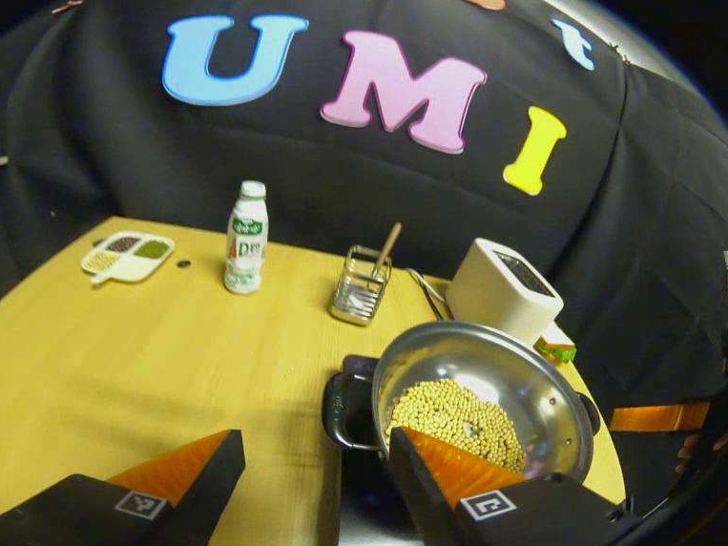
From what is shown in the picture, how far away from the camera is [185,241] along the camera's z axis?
1.891 feet

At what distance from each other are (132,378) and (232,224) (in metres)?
0.283

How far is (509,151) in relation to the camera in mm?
701

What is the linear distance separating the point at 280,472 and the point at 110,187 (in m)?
0.781

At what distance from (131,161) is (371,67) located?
60.8 cm

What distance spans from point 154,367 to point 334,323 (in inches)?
11.25

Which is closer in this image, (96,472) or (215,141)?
(96,472)

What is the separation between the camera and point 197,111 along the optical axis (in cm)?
51.8

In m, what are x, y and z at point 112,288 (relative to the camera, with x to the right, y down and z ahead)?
(-0.410, 0.021, 0.375)

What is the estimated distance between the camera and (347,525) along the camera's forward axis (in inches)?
6.48

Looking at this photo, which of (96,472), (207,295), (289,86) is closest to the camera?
(96,472)

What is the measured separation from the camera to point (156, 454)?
19.6cm

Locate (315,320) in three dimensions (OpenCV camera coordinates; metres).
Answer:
(-0.077, 0.086, 0.477)

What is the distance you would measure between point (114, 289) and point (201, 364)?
9.29 inches

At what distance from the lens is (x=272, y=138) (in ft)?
1.960

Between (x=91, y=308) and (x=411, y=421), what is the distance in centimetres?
48.1

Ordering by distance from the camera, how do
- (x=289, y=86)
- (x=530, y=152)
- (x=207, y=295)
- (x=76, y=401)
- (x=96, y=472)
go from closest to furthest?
(x=96, y=472) < (x=76, y=401) < (x=207, y=295) < (x=289, y=86) < (x=530, y=152)

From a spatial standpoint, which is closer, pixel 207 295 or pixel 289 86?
pixel 207 295

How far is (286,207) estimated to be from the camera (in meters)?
0.682

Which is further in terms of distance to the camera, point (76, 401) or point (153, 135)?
point (153, 135)

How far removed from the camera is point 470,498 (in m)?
0.066

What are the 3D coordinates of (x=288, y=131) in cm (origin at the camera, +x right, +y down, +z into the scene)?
(-15.3, -36.1, 59.6)

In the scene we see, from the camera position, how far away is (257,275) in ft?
1.564
